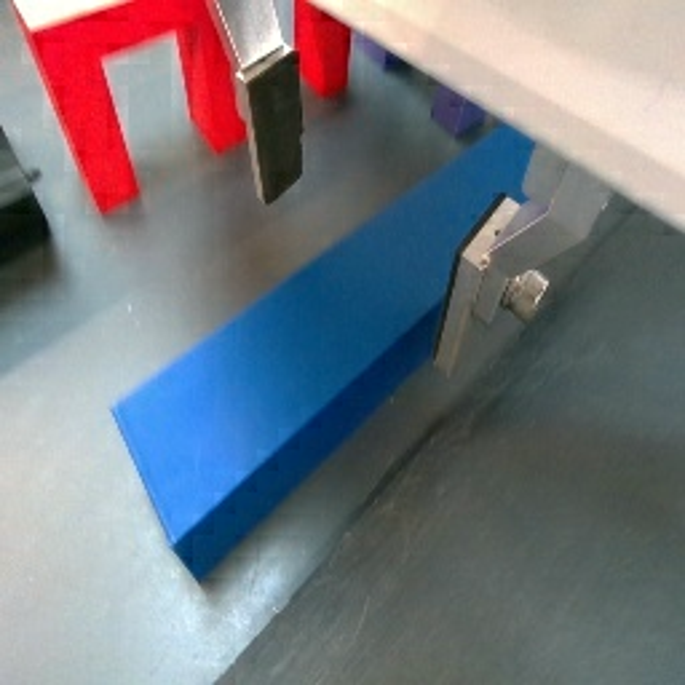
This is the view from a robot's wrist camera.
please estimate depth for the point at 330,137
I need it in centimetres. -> That's 24.0 cm.
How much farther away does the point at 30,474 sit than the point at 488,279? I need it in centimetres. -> 3.7 cm.
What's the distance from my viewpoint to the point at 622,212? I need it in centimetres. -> It's 23.1 cm away.
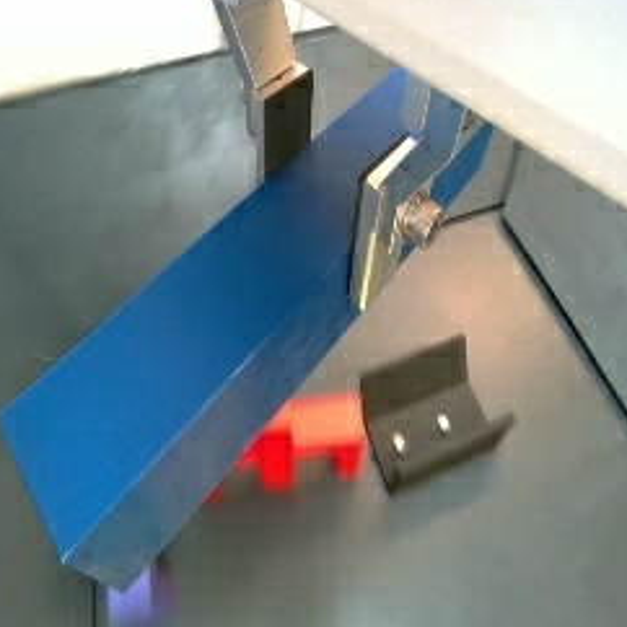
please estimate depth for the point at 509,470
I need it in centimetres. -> That's 40.6 cm.
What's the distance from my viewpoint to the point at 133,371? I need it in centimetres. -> It's 11.6 cm away.
